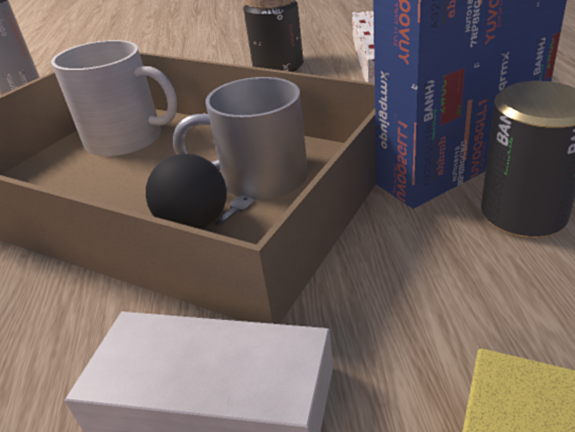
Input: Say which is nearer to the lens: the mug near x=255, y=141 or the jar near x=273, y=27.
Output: The mug.
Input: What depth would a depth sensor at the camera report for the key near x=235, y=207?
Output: Approximately 19.3 inches.
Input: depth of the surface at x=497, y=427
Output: Approximately 10.3 inches.
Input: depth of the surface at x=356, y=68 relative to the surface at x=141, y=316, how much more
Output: Approximately 15.5 inches.
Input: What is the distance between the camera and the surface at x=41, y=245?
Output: Approximately 18.5 inches.
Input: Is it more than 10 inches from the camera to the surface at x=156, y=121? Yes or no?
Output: Yes.
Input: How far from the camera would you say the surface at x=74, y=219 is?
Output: Approximately 16.4 inches.
